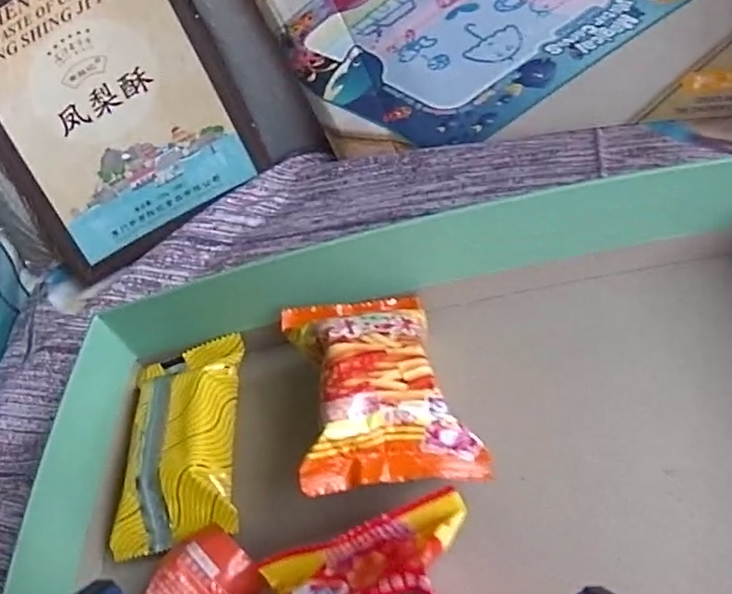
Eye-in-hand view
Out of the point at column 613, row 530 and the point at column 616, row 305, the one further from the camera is the point at column 616, row 305.
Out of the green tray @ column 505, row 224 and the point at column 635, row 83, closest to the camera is the green tray @ column 505, row 224.
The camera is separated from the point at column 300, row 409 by 0.327 meters.
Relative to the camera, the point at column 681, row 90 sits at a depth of 0.379 meters.
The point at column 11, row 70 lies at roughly 0.409 meters from the camera.
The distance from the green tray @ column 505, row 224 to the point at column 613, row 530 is 0.142 meters.
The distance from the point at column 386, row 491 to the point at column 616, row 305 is 0.134 meters.
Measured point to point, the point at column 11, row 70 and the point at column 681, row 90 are 0.430 meters apart.
